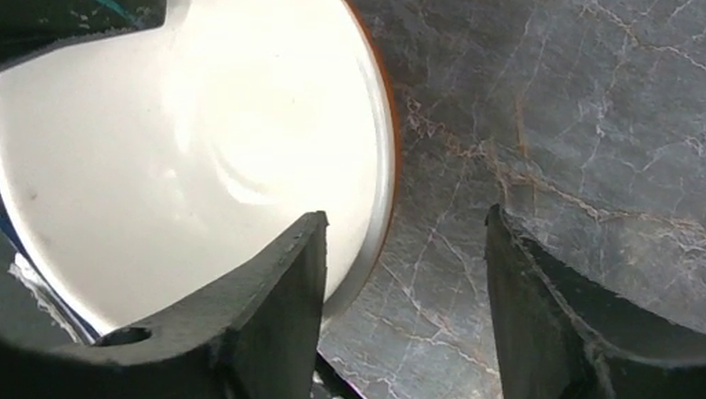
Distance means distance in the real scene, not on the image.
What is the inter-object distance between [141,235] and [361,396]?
9.8 cm

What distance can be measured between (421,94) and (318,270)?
95mm

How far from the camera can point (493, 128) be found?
7.81 inches

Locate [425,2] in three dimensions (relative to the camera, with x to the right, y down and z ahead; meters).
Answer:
(0.026, -0.069, 0.203)

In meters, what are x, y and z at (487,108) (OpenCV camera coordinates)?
(0.046, -0.031, 0.198)

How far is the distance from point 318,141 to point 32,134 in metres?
0.079

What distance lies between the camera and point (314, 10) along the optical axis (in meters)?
0.149

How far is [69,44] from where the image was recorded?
0.538ft

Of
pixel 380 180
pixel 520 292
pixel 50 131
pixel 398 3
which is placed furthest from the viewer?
pixel 398 3

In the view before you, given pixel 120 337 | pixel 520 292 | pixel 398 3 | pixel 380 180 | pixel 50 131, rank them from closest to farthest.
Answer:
pixel 120 337 → pixel 520 292 → pixel 380 180 → pixel 50 131 → pixel 398 3

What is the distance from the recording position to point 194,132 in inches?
7.51

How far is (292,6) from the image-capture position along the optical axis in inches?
6.16

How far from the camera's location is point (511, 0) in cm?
19.3

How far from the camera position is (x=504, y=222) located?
5.19 inches

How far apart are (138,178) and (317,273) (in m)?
0.084

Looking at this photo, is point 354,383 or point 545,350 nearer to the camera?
point 545,350

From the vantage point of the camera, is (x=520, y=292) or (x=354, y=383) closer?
(x=520, y=292)

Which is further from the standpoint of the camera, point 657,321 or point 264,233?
point 264,233

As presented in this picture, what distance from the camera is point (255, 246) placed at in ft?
0.628

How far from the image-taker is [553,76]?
0.623ft

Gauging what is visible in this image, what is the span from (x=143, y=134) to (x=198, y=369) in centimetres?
13.8

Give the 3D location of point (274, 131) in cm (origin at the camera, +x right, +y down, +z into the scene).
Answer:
(-2.4, -2.1, 18.6)

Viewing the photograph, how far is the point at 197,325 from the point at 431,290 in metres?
0.137
